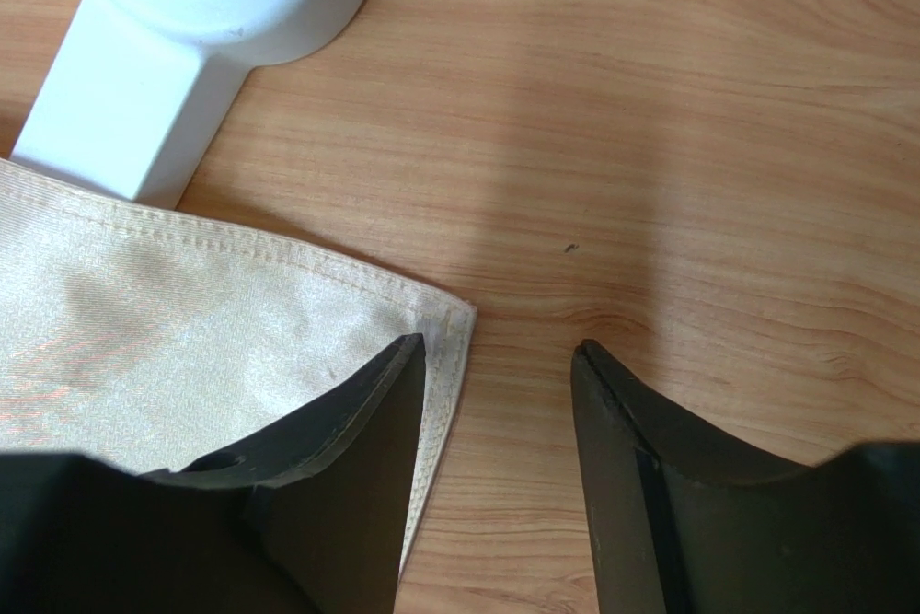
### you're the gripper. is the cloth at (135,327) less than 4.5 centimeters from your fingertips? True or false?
False.

